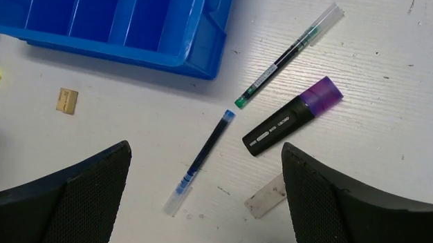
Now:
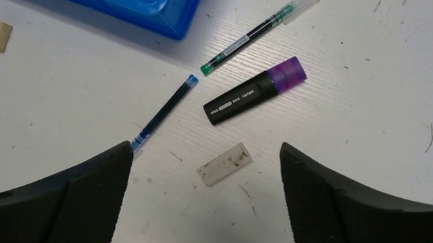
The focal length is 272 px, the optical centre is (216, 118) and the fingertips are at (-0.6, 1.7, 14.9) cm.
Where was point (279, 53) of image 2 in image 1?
[311, 75]
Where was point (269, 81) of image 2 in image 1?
[303, 105]
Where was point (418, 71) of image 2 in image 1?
out of view
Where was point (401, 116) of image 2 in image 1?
out of view
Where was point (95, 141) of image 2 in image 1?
[149, 183]
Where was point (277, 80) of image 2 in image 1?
[311, 103]
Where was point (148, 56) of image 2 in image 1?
[186, 98]
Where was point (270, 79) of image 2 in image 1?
[304, 103]
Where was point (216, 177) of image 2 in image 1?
[264, 209]
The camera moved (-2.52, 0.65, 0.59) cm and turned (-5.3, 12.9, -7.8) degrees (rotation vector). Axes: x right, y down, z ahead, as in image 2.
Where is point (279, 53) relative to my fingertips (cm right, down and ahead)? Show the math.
Match in image 1: (311, 75)
Lens distortion: small
With the camera's turn undone = (311, 75) rotated by (5.3, -12.9, 7.8) degrees = (254, 61)
Disparity in x = 254 - 279 = -25 px
Pixels from centre = 254 - 216 = 38 px
Depth = (focal length * move right - pixels from centre * move ahead) / disparity = (272 * (-2.52) - 38 * 0.59) / (-25) = (-685.44 - 22.42) / (-25) = -707.86 / (-25) = 28.3 cm
Right of the camera = (x - centre x) * depth / focal length = (279 - 216) * 28.3 / 272 = 6.6 cm
Down from the camera = (y - centre y) * depth / focal length = (53 - 118) * 28.3 / 272 = -6.8 cm
Offset = (right, down, depth) - fingertips = (6.6, -6.8, 28.3) - (-0.6, 1.7, 14.9) = (7.2, -8.5, 13.4) cm
Is that point where the fingertips would close? no
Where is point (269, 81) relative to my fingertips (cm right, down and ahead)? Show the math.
Match in image 1: (303, 105)
Lens distortion: small
With the camera's turn undone = (303, 105) rotated by (5.3, -12.9, 7.8) degrees = (242, 88)
Disparity in x = 242 - 269 = -27 px
Pixels from centre = 242 - 216 = 26 px
Depth = (focal length * move right - pixels from centre * move ahead) / disparity = (272 * (-2.52) - 26 * 0.59) / (-27) = (-685.44 - 15.34) / (-27) = -700.78 / (-27) = 26.0 cm
Right of the camera = (x - centre x) * depth / focal length = (269 - 216) * 26.0 / 272 = 5.1 cm
Down from the camera = (y - centre y) * depth / focal length = (81 - 118) * 26.0 / 272 = -3.5 cm
Offset = (right, down, depth) - fingertips = (5.1, -3.5, 26.0) - (-0.6, 1.7, 14.9) = (5.7, -5.2, 11.1) cm
Is that point where the fingertips would close? no
